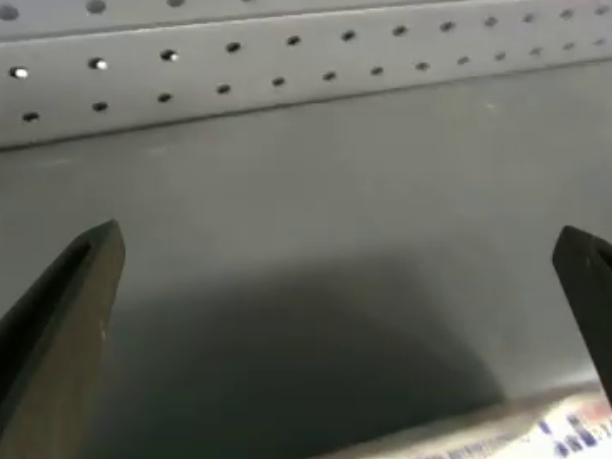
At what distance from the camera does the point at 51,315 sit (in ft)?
0.311

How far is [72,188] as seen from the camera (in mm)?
218

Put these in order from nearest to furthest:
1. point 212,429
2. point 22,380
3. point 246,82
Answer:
point 22,380, point 212,429, point 246,82

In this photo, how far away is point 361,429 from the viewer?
0.675ft

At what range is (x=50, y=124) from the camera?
0.224 metres

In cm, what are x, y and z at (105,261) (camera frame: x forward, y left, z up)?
(11.6, 4.2, -0.7)

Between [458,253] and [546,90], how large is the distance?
13.0 centimetres

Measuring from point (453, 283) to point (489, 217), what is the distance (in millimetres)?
40

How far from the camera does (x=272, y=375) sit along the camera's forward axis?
0.204 metres

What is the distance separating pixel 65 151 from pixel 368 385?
152mm

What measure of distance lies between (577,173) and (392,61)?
108 mm

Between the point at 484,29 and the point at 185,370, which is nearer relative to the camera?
the point at 185,370

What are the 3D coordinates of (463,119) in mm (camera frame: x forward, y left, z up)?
(283, -79, 54)

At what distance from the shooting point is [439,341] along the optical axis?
22.2 cm

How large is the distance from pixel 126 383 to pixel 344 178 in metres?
0.124

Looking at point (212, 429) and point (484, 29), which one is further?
point (484, 29)

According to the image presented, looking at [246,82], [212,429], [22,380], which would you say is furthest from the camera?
[246,82]

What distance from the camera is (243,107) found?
0.258 m

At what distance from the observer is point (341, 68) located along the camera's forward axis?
266mm

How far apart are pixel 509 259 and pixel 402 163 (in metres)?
0.064

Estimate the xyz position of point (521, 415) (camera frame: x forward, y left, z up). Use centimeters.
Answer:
(15.7, -6.2, -5.4)

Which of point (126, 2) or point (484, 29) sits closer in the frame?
point (126, 2)

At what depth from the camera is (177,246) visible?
0.711ft
